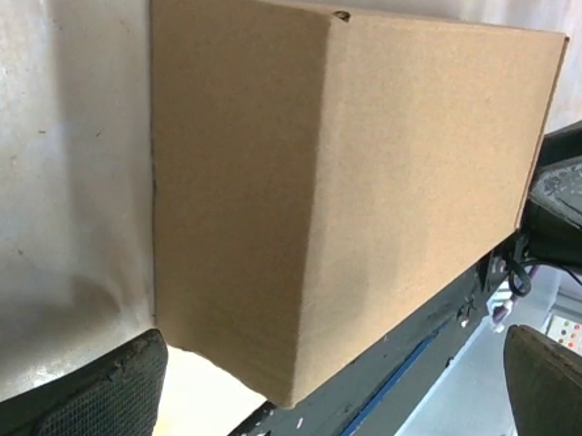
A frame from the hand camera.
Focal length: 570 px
Current distance from fingertips to the brown cardboard box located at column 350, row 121? Measure in cm.

5.8 cm

